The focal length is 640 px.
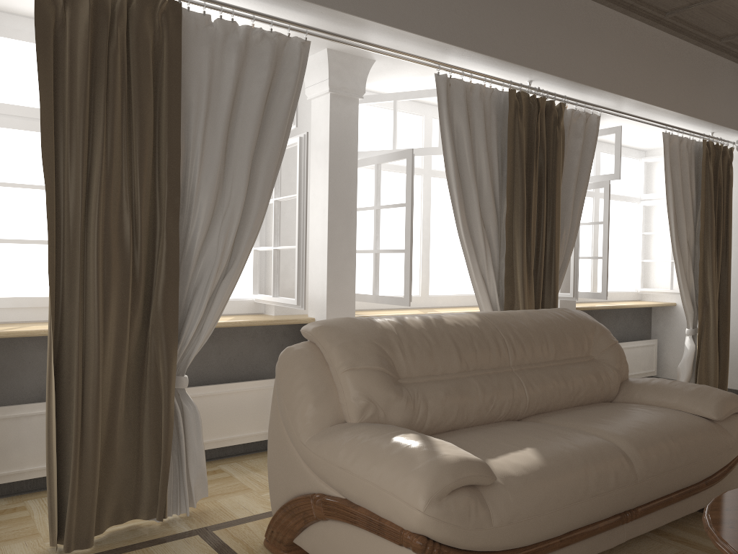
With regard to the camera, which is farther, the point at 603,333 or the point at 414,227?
the point at 414,227

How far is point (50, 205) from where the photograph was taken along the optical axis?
2386 mm

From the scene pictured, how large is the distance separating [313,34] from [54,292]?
1.68 m

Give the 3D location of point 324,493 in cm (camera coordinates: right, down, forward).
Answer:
(-15, 75, 221)

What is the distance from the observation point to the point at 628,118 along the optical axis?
186 inches

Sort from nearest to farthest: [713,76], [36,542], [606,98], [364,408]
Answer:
1. [364,408]
2. [36,542]
3. [606,98]
4. [713,76]

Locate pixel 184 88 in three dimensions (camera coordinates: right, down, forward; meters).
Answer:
(-0.79, -0.81, 2.76)

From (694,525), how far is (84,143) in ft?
9.84

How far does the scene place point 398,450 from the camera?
197 cm

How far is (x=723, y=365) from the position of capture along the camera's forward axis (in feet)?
18.0

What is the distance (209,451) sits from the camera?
362 cm

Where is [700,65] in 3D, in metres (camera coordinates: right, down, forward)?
(2.60, -1.65, 5.00)

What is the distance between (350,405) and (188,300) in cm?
97

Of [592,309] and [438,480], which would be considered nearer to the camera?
[438,480]

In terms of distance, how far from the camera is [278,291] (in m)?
3.58

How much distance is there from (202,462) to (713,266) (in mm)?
4425

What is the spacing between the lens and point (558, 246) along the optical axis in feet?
13.5

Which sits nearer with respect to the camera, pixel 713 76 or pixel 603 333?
pixel 603 333

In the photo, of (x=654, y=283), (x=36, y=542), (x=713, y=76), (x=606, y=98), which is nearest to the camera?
(x=36, y=542)

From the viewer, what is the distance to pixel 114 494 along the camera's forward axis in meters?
2.61

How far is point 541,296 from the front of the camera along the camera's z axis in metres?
4.11

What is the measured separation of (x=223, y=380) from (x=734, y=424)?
2.60 metres

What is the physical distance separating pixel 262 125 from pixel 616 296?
4.36 m
